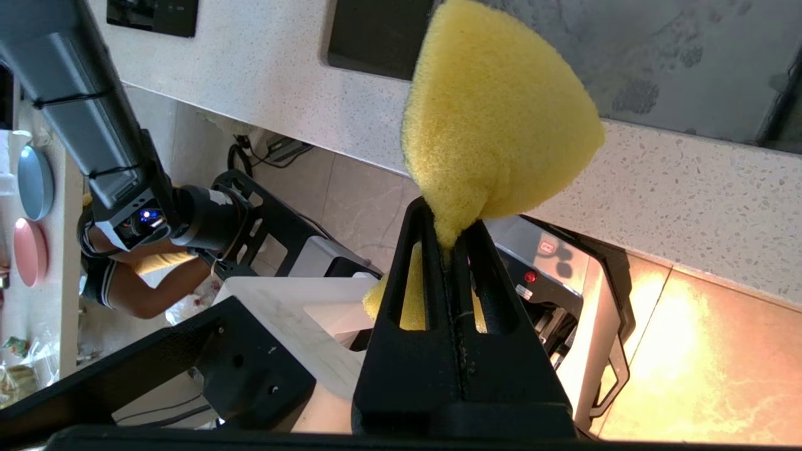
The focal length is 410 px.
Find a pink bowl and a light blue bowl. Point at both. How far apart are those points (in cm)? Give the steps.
Pink bowl: at (28, 250), depth ≈ 111.4 cm
Light blue bowl: at (34, 182), depth ≈ 105.5 cm
Offset in the image plane ≈ 19.7 cm
Depth offset = 111.4 − 105.5 = 5.9 cm
Distance = √(offset in the image plane² + depth offset²) = √(19.7² + 5.9²) = 20.6 cm
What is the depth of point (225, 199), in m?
0.594
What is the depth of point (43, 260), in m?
1.104
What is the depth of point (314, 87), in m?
0.530
